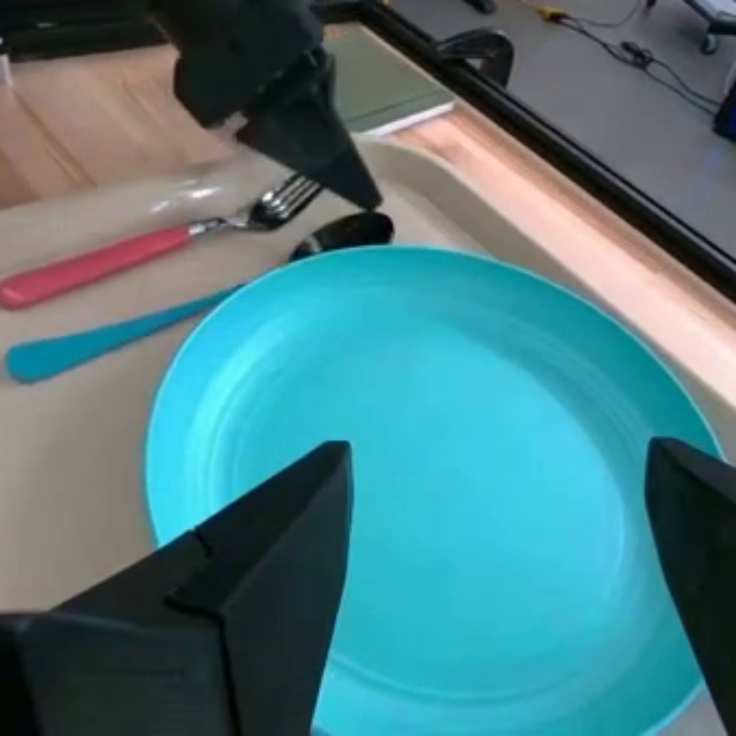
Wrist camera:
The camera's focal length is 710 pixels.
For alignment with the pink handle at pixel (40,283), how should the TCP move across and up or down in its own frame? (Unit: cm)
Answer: left 20.3, down 3.3
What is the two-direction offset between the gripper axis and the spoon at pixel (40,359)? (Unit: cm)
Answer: left 18.9, down 5.8
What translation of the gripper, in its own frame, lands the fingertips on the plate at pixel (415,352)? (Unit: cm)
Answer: left 2.4, down 7.4, forward 24.4
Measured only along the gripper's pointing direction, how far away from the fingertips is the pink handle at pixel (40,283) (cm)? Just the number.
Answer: 23.0
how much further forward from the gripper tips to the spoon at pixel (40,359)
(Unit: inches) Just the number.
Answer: 7.7
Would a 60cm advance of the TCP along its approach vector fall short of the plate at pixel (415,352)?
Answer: no
